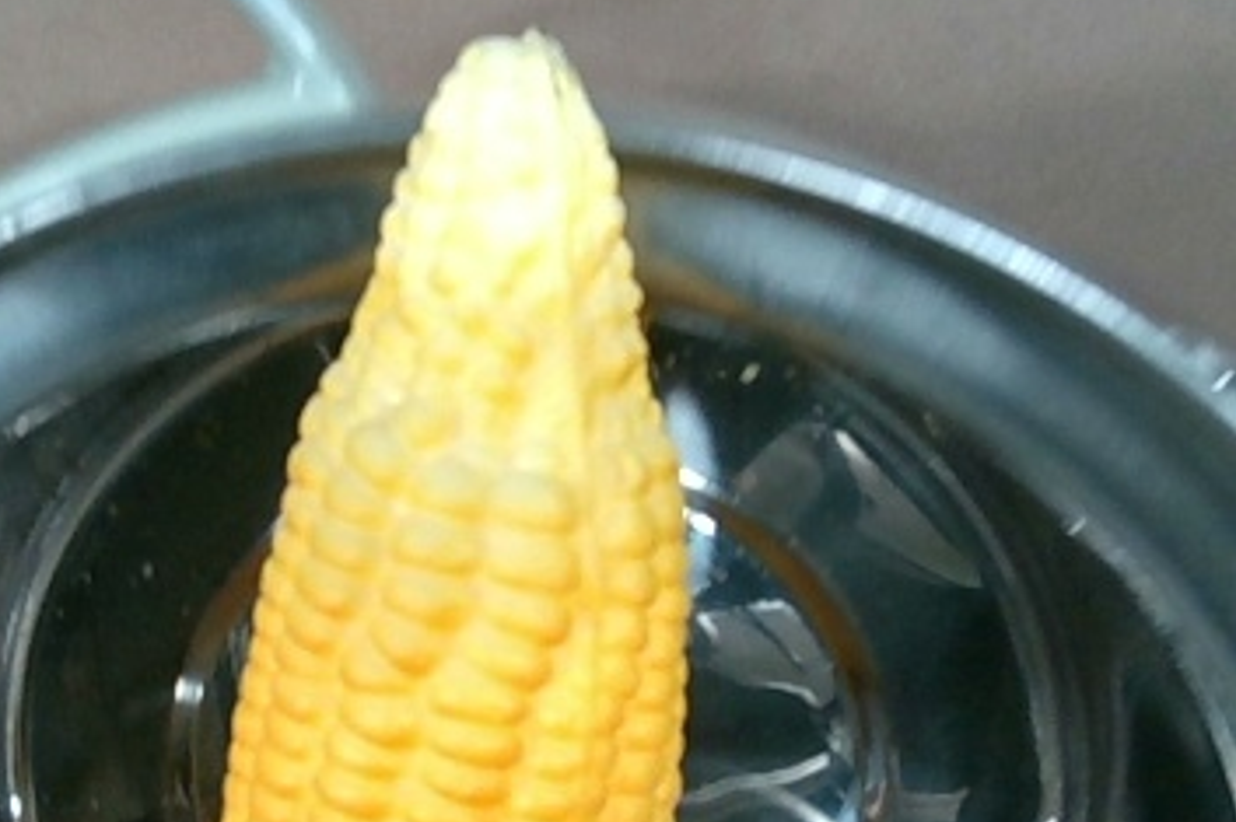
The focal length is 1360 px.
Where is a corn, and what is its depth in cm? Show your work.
Pixel: (456, 736)
Endpoints: (238, 700), (680, 752)
Apparent span = sqrt((680 - 238)^2 + (752 - 700)^2) = 445 px
Physical span ≈ 4.0 cm
Distance = focal length * physical span / apparent span = 1360 * 4.0 / 445 = 12.2 cm
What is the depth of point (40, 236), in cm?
13.2
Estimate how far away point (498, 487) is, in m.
0.110
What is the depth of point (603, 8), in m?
0.245
